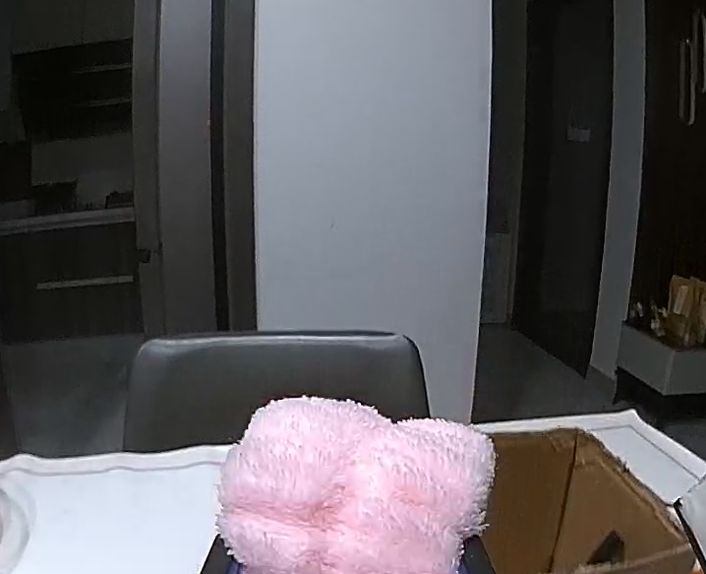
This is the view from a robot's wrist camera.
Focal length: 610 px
What's the range from the camera to the spot at (577, 519)?
Answer: From where the picture was taken, the spot at (577, 519) is about 0.37 metres away.
Estimate depth: the spot at (26, 469).
Answer: The spot at (26, 469) lies at roughly 0.59 metres from the camera.
Check whether the spot at (168, 74) lies at a greater depth than the spot at (111, 114). Yes or no?
Answer: no
